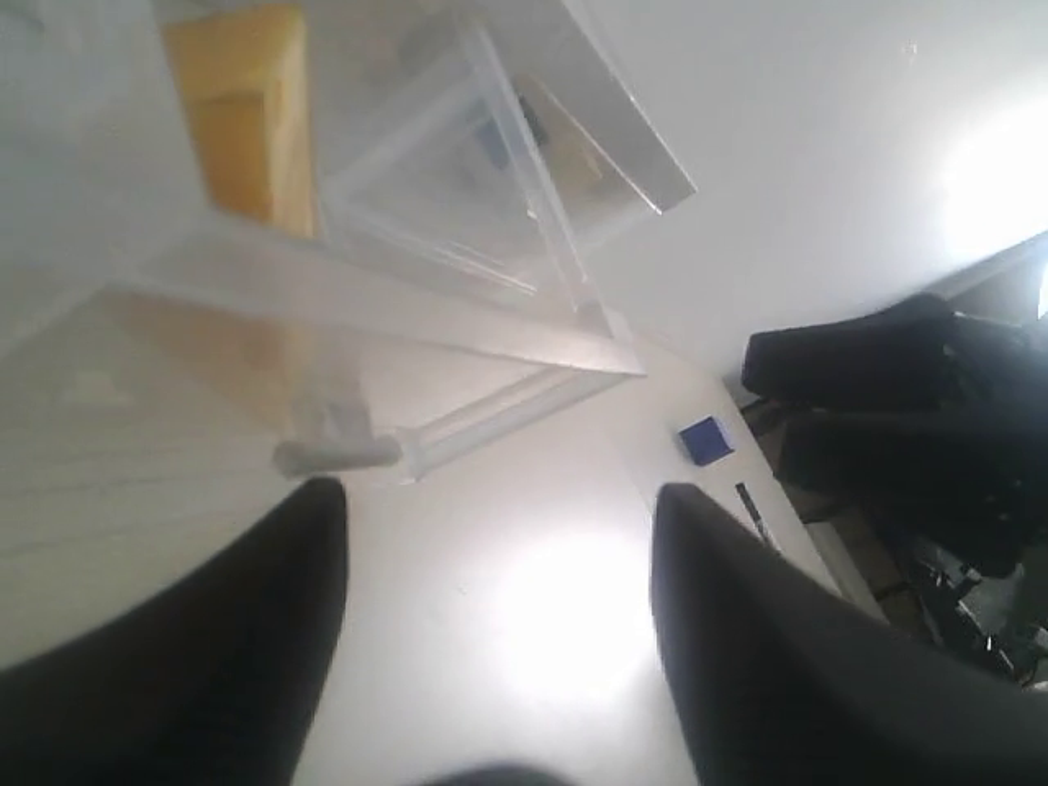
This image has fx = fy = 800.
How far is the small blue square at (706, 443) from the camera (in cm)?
133.3
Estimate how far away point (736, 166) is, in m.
1.039
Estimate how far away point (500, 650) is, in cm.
49.3
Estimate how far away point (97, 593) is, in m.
0.288
